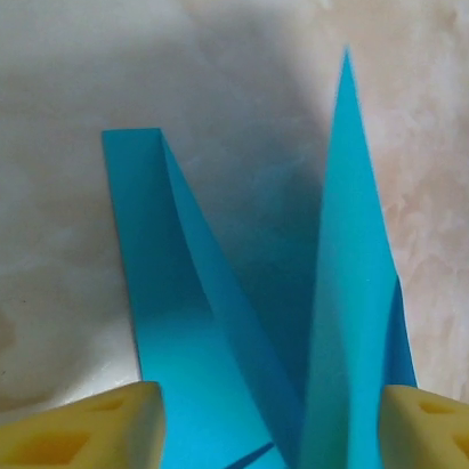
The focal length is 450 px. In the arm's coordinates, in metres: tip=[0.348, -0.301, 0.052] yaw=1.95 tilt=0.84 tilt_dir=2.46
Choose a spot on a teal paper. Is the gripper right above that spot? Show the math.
Teal paper: at (252, 341)
Where the gripper would land: (184, 365)
Error right in the image ≈ 0.024 m
Error up in the image ≈ 0.001 m
Image right, in the arm's axes = (cos(yaw), sin(yaw)) = (cos(1.95), sin(1.95)) = (-0.370, 0.929)
Image up, in the arm's axes = (-sin(yaw), cos(yaw)) = (-0.929, -0.370)
Move = error right × image right + error up × image up = 0.024 × (-0.370, 0.929) + 0.001 × (-0.929, -0.370) = (-0.010, 0.022) m
Goal = tip + move = (0.348, -0.301) + (-0.010, 0.022) = (0.338, -0.279) m
Length of the move = √((-0.010)² + 0.022²) = 0.024 m
Lined up (within 0.02 m)? 0.024 ≥ 0.02, so no
